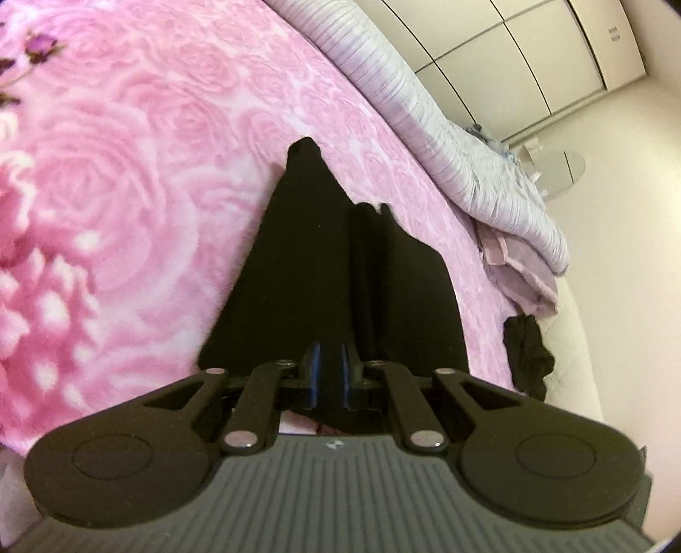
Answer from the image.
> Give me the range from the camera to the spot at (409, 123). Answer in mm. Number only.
742
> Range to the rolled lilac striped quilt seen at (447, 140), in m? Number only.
0.814
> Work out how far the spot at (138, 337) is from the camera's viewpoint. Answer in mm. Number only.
135
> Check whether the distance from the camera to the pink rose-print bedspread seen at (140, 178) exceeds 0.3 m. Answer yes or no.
no
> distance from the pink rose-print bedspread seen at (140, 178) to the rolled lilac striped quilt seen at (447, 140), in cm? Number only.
84.7
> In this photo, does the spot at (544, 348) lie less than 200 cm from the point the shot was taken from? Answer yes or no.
yes
